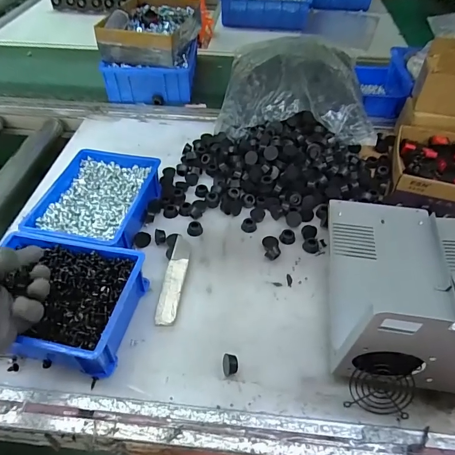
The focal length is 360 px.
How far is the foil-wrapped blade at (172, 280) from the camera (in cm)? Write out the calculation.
Opposite edges: (184, 238), (162, 325)
Actual size: about 12.5 cm
Size in the image = sqrt((184 - 162)^2 + (325 - 238)^2) = 90 px
Distance from the camera = focal length * actual size / size in the image = 360 * 12.5 / 90 = 50.0 cm
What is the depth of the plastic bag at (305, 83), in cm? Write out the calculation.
Opposite edges: (214, 127), (376, 135)
Actual size: about 33.8 cm
Size in the image = sqrt((376 - 214)^2 + (135 - 127)^2) = 162 px
Distance from the camera = focal length * actual size / size in the image = 360 * 33.8 / 162 = 75.1 cm
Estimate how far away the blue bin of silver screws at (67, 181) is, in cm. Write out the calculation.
Opposite edges: (19, 228), (159, 160)
Actual size: about 24.8 cm
Size in the image = sqrt((159 - 19)^2 + (228 - 160)^2) = 156 px
Distance from the camera = focal length * actual size / size in the image = 360 * 24.8 / 156 = 57.2 cm
